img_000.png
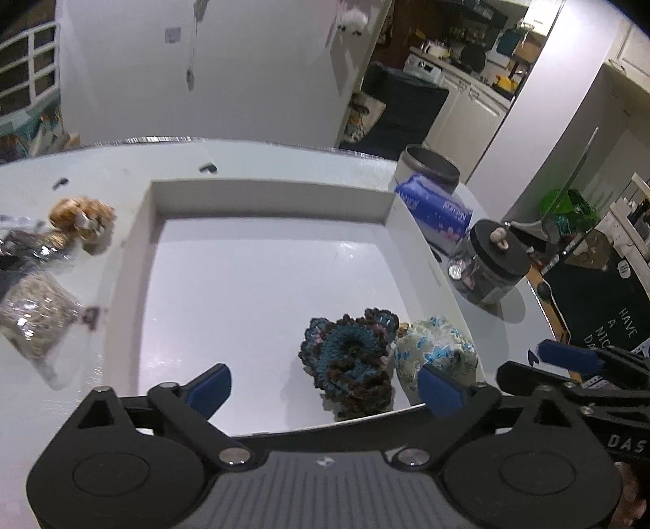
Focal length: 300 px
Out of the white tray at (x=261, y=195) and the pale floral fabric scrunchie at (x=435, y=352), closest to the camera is the pale floral fabric scrunchie.
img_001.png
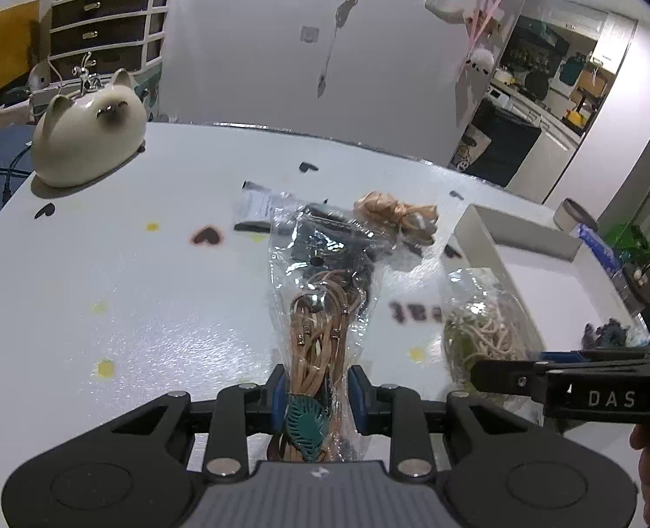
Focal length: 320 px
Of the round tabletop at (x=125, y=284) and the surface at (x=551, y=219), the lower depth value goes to the round tabletop at (x=125, y=284).
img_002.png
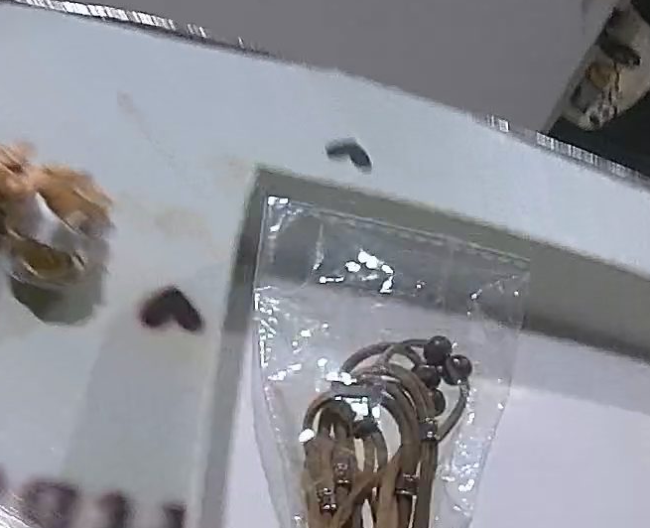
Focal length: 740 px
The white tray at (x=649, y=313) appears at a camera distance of 15 inches.
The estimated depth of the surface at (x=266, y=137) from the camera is 17 inches.
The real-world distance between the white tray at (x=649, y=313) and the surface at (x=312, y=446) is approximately 11 inches.
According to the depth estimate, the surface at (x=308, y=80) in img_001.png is 39 inches from the camera.
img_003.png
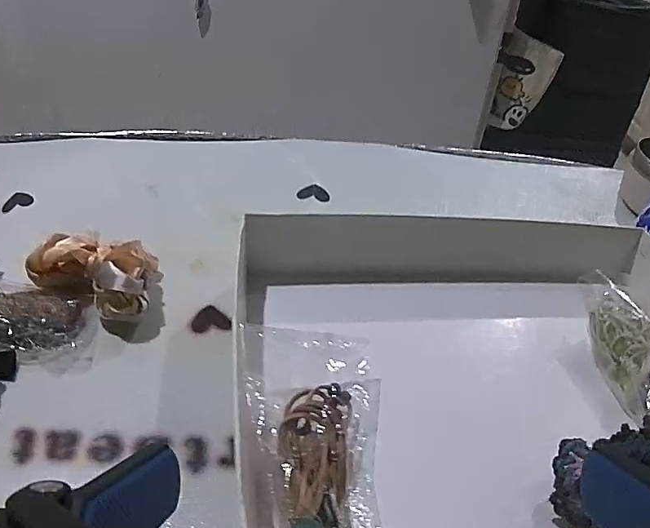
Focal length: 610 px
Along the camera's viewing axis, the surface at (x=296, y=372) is 14 inches out.
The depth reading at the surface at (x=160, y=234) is 18 inches.
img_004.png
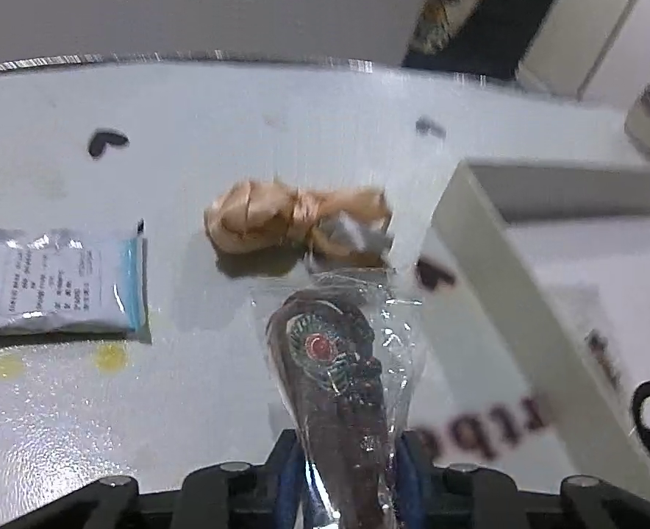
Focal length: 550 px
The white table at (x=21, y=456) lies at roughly 8 inches from the camera.
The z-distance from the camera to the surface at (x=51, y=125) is 13 inches.
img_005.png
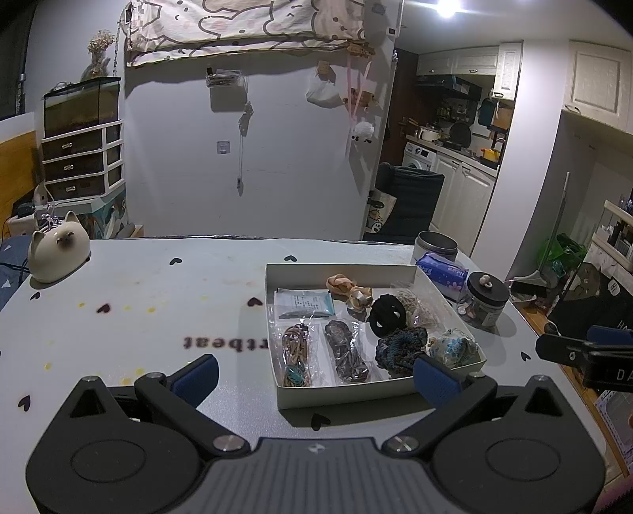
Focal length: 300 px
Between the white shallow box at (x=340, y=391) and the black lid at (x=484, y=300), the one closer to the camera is the white shallow box.
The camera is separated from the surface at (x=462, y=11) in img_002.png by 43 inches.
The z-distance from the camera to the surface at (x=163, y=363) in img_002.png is 12 inches.
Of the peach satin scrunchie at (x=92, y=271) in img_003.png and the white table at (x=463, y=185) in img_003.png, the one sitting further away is the white table.
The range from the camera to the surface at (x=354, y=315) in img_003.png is 16 inches.
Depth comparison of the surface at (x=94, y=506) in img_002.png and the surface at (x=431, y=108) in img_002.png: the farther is the surface at (x=431, y=108) in img_002.png.
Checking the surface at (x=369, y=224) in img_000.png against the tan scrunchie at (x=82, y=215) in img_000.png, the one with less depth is the tan scrunchie at (x=82, y=215) in img_000.png.
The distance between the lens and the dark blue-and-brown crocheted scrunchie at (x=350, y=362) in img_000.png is 9 inches.
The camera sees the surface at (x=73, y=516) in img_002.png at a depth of 9 inches.
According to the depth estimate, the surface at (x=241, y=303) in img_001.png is 10 inches from the camera.
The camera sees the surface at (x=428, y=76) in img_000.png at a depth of 78 inches.
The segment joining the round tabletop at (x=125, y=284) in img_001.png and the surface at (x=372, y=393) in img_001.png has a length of 9 inches.
